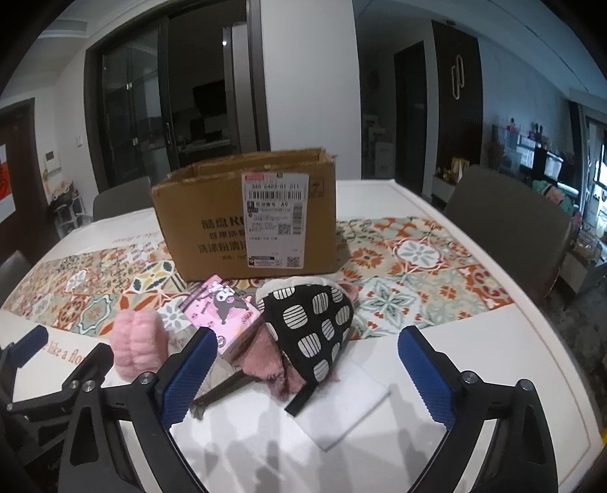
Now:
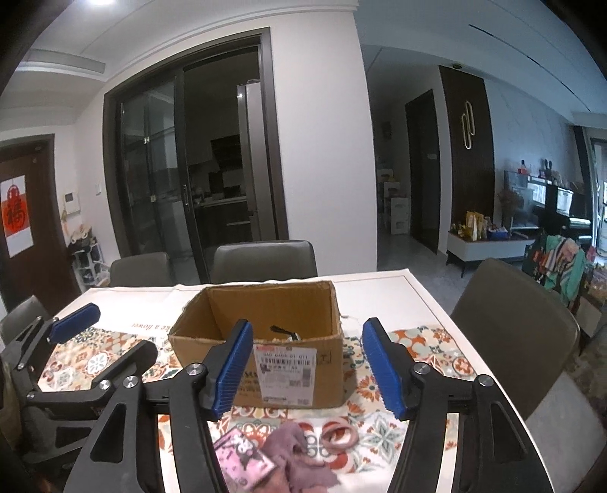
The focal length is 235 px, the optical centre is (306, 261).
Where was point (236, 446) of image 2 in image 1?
[214, 294]
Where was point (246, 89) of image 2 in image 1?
[231, 31]
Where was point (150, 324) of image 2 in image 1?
[131, 236]
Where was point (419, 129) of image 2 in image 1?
[406, 78]
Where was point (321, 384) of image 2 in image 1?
[313, 231]
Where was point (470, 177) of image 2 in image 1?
[457, 126]
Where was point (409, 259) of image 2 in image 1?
hidden
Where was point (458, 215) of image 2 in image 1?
[444, 163]
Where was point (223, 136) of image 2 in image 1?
[206, 83]
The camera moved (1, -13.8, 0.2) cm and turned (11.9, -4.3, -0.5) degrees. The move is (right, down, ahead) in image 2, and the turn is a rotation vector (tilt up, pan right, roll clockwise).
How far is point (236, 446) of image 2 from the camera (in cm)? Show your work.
Same point in image 1: (214, 294)
Lens distortion: too large to triangulate
Estimated depth ≈ 19.5 cm
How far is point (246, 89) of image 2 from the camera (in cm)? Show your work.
Same point in image 1: (231, 31)
Lens distortion: too large to triangulate
Estimated depth ≈ 134.4 cm
